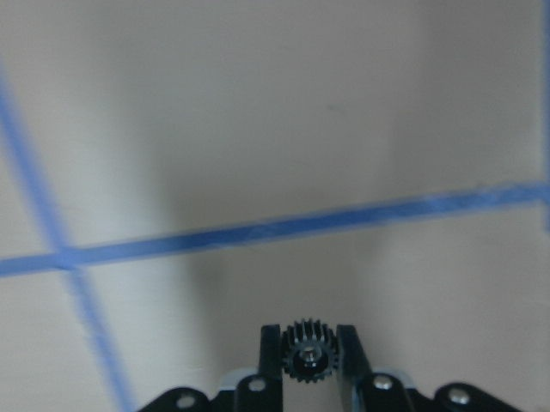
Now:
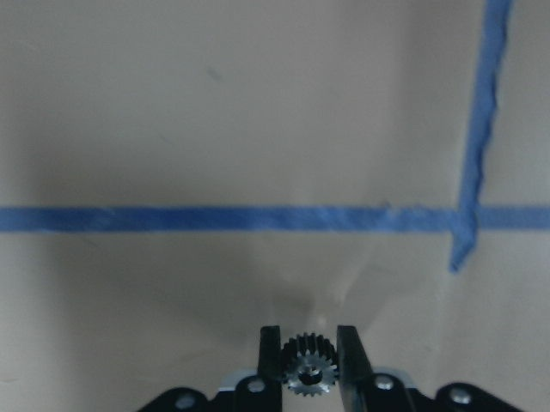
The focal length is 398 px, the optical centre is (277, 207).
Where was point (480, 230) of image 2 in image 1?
out of view
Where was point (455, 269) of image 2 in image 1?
out of view
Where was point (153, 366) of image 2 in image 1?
hidden
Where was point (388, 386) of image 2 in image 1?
on the gripper
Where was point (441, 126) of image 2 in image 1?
out of view
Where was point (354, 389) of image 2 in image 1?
on the gripper
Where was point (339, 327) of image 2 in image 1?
on the gripper
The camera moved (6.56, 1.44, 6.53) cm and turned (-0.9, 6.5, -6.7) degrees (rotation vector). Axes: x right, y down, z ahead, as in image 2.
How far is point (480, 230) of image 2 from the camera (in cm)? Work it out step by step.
Same point in image 1: out of view, so can't triangulate
Estimated depth ≈ 15.7 cm
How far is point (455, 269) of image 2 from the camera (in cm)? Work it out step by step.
Same point in image 1: out of view, so can't triangulate
Estimated depth ≈ 16.2 cm
